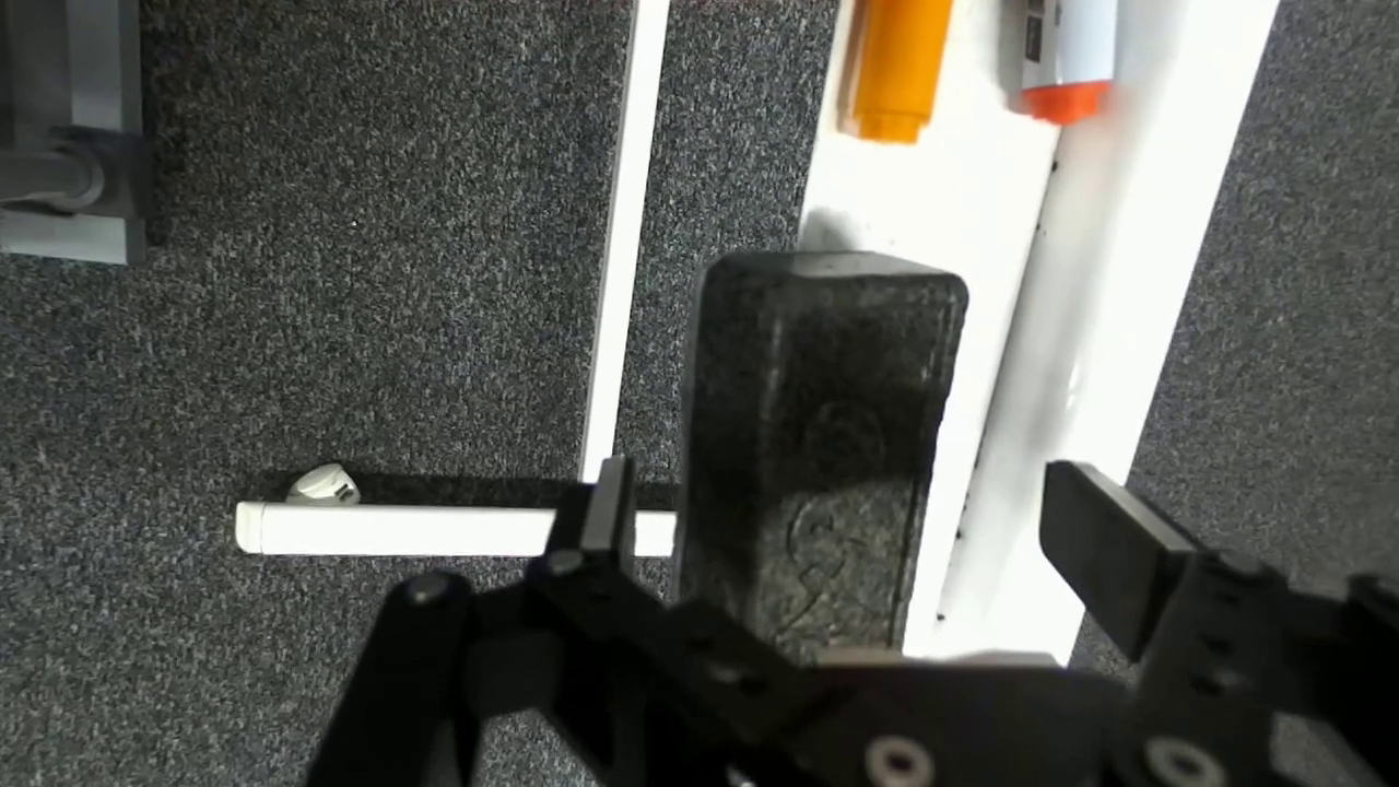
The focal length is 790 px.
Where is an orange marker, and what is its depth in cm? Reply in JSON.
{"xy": [901, 65], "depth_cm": 16.6}
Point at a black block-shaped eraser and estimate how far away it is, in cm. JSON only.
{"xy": [826, 382], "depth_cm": 15.1}
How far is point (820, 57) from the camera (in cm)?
87.1
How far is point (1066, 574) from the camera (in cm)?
15.4
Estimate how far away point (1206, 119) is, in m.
0.177
